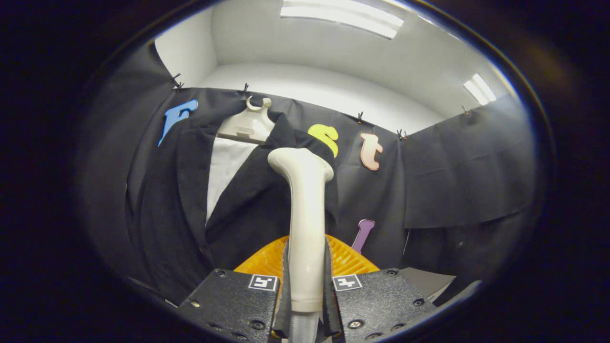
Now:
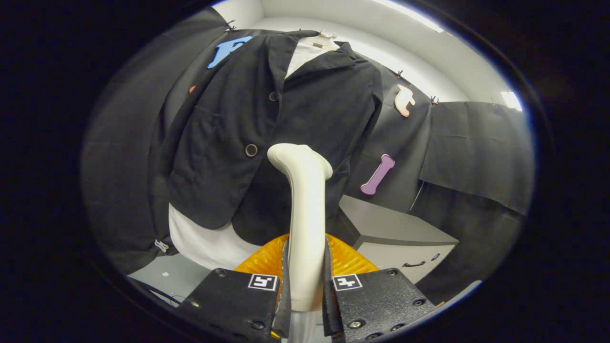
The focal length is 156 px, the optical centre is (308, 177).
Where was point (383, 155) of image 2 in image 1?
[360, 221]
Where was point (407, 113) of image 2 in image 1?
[376, 166]
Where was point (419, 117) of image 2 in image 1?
[390, 164]
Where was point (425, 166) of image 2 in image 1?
[408, 212]
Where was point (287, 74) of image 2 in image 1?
[206, 215]
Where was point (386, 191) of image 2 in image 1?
[371, 254]
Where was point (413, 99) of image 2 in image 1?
[380, 145]
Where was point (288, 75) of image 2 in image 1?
[207, 220]
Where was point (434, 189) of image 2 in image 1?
[423, 233]
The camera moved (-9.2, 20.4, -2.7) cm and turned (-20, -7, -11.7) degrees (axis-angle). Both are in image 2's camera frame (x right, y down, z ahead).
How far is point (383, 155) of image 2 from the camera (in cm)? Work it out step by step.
In image 1: (360, 221)
Lens distortion: too large to triangulate
Depth ≈ 82.7 cm
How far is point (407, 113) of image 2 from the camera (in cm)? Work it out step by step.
In image 1: (376, 166)
Lens distortion: too large to triangulate
Depth ≈ 78.2 cm
